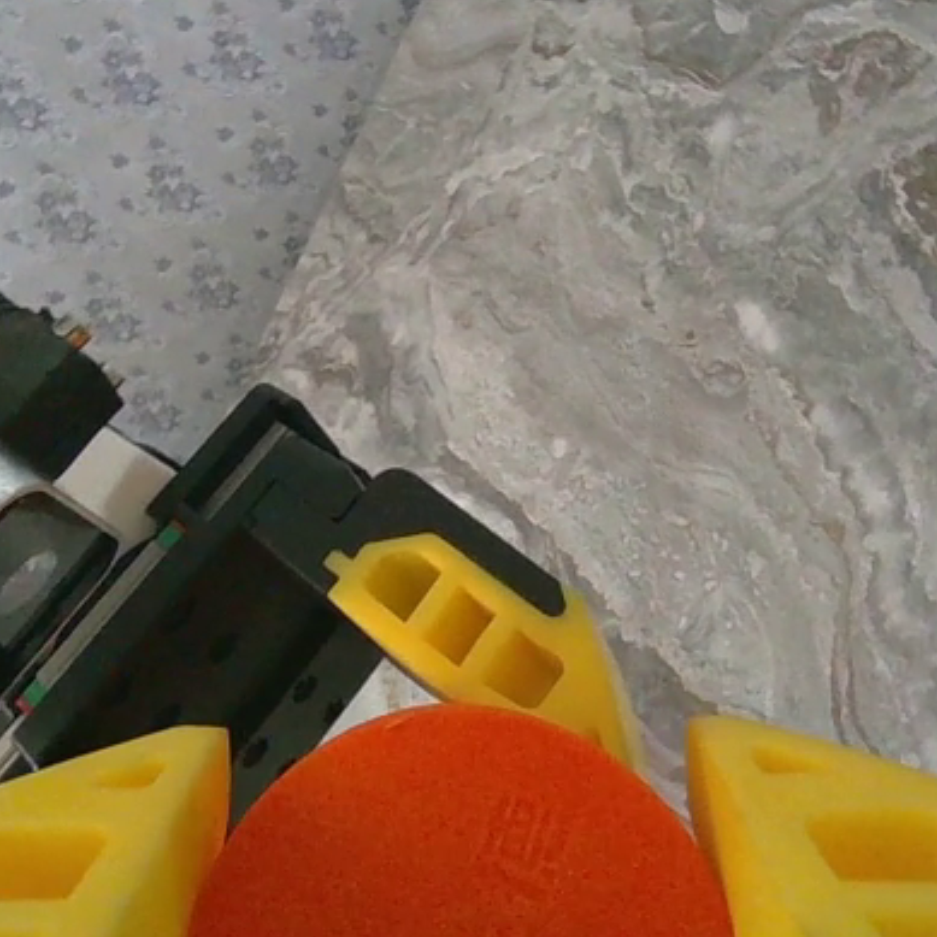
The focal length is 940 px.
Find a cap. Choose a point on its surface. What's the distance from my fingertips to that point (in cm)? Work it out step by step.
Where the fingertips would meet: at (452, 764), depth ~ 9.3 cm
Cap: at (463, 853), depth ~ 7.9 cm
Forward = object depth - fingertip depth = 7.9 - 9.3 = -1.4 cm
Right of the fingertips ~ 0.1 cm
Down from the fingertips ~ 0.2 cm
Total distance = sqrt(forward**2 + right**2 + down**2) = sqrt((-1.4)**2 + 0.1**2 + 0.2**2) = 1.4 cm
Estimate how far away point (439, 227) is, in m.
0.616
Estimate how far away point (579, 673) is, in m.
0.149
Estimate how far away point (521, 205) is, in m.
0.559
